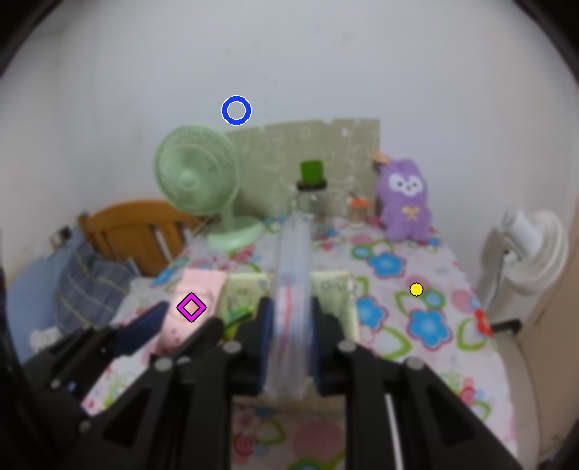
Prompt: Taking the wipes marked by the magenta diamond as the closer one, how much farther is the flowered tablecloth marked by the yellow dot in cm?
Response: approximately 21.3cm

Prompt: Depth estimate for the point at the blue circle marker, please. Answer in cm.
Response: approximately 52.9cm

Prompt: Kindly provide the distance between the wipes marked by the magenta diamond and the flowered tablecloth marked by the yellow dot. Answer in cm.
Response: approximately 36.9cm

